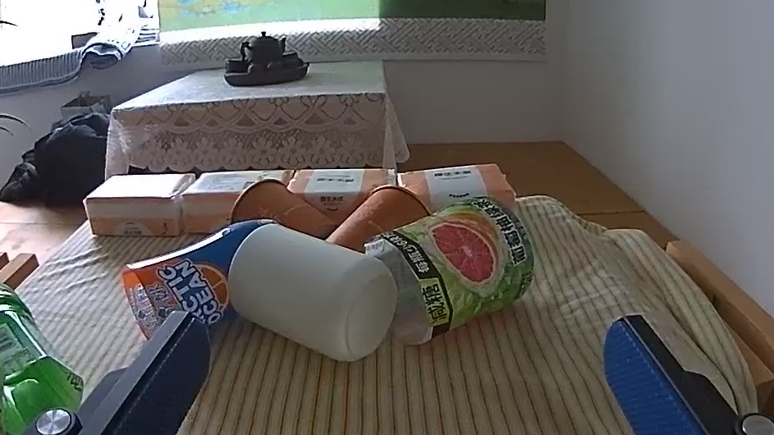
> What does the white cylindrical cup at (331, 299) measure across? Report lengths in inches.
2.7
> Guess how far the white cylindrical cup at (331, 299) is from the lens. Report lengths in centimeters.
29.7
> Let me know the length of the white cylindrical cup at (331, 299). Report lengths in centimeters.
11.6
